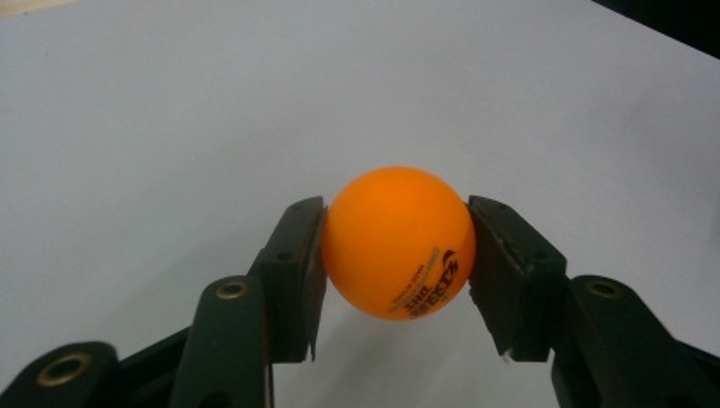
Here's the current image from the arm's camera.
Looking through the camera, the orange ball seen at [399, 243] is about 6.8 centimeters away.
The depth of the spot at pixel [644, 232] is 19.8 centimeters.
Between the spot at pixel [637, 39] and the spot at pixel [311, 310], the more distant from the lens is the spot at pixel [637, 39].
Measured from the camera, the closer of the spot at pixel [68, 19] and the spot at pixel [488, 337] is the spot at pixel [488, 337].
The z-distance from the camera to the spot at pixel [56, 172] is 16.8 centimeters.
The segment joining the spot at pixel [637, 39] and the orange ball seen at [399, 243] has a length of 37.8 centimeters.
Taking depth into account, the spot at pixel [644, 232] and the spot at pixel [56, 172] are 29.6 centimeters apart.
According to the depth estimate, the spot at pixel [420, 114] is 22.7 centimeters from the camera.
